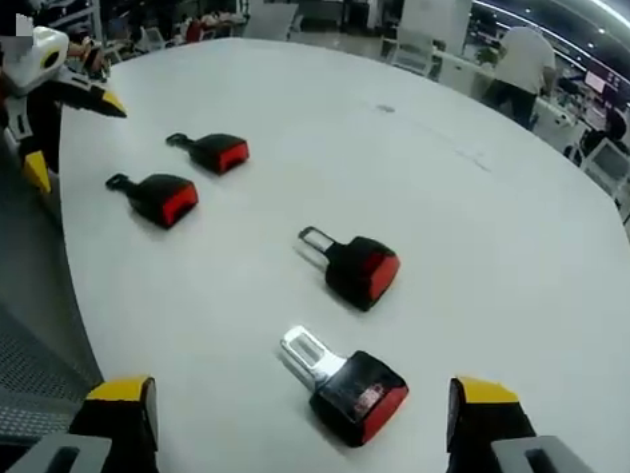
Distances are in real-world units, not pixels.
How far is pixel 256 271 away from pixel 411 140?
38.8 cm

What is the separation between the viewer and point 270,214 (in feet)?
0.917

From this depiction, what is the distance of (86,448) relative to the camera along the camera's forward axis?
0.042 metres

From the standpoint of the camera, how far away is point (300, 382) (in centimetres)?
16.6

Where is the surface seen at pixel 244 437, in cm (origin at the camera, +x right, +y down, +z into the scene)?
(-4.0, 12.0, 13.4)

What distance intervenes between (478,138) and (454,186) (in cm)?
29.9

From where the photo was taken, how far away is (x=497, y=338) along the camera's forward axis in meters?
0.202

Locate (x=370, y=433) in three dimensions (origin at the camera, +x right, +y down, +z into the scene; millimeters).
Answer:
(34, 110, 130)

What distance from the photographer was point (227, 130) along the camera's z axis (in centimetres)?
39.4

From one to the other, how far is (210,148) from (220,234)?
4.69 inches

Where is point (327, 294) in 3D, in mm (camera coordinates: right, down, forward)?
(10, 45, 219)

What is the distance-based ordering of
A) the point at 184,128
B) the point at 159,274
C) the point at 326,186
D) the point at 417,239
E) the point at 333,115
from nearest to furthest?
1. the point at 159,274
2. the point at 417,239
3. the point at 326,186
4. the point at 184,128
5. the point at 333,115

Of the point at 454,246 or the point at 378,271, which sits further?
the point at 454,246

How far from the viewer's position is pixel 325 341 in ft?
0.621

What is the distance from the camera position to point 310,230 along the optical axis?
10.56 inches

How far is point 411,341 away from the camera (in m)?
0.196

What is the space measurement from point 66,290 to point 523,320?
0.445m

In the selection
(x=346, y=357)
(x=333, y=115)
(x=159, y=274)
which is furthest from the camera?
(x=333, y=115)

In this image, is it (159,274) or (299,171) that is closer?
(159,274)

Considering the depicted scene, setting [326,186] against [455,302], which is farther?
[326,186]

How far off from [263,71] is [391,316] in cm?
66.2

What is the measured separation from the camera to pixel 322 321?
0.660ft

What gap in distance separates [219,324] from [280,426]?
0.086 meters
